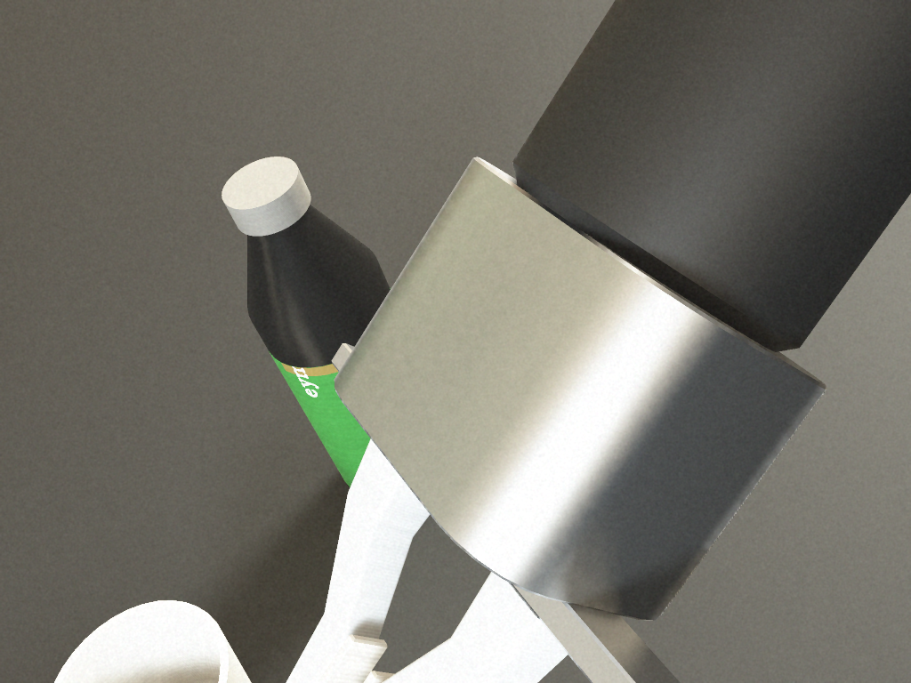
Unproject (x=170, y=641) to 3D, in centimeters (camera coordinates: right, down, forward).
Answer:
(-10.7, 11.2, 39.8)

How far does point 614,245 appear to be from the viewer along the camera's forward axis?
0.175 meters

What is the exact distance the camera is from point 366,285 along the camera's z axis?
0.414 meters

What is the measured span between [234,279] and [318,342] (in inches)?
10.18

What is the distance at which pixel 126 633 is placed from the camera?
15.39 inches

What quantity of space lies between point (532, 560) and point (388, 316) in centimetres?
5.8

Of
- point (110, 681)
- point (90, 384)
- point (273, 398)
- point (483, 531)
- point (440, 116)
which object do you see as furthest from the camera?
point (440, 116)

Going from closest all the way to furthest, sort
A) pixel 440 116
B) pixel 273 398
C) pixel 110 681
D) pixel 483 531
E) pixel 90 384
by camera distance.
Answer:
pixel 483 531, pixel 110 681, pixel 273 398, pixel 90 384, pixel 440 116

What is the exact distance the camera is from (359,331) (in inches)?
16.39

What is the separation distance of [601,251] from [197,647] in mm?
288

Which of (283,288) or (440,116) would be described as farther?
(440,116)

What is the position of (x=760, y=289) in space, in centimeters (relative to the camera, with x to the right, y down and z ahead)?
(5.0, -0.8, 17.4)

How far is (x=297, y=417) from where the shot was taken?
557mm

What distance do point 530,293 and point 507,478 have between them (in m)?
0.032

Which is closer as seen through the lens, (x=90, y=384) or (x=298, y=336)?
(x=298, y=336)

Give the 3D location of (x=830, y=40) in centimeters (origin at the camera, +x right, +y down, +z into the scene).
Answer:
(5.8, -4.6, 16.3)

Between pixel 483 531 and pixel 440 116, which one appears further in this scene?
pixel 440 116

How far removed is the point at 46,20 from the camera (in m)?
1.015

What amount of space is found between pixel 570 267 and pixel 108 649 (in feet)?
0.944

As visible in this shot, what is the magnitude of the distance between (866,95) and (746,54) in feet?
0.064

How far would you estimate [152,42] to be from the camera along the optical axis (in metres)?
0.918

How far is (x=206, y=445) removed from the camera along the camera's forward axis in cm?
56.1

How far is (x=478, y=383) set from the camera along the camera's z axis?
0.182 metres
